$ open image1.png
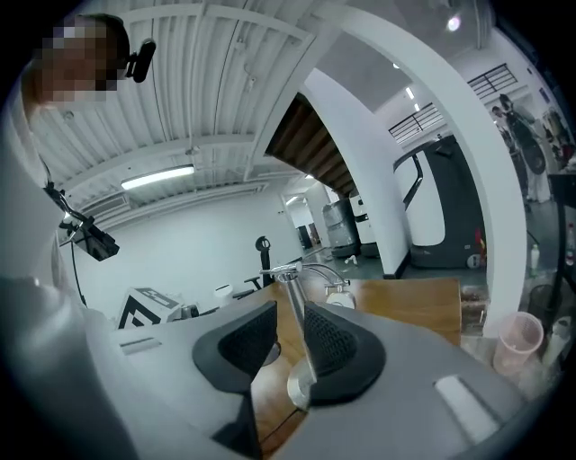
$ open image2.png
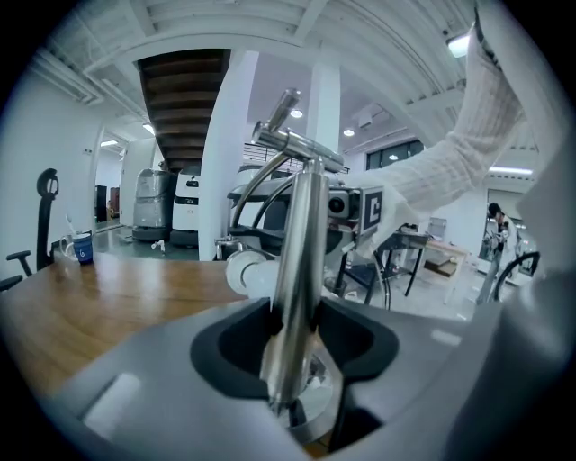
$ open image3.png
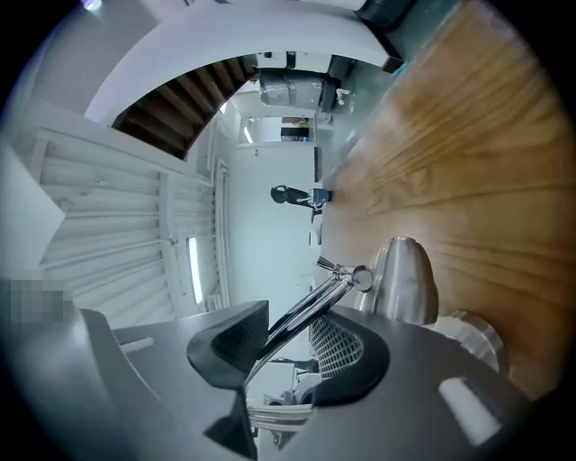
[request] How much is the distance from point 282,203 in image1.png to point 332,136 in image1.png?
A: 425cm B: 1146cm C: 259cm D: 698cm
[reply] C
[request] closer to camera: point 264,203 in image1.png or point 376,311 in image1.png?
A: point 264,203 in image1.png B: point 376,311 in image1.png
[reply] B
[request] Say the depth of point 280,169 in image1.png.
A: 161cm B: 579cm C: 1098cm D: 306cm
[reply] D
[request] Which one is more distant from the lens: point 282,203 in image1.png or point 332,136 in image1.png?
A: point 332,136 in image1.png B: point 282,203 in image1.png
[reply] B
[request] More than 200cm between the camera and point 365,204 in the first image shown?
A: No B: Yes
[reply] A
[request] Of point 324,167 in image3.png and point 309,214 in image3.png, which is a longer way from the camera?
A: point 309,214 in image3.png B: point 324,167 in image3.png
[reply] A
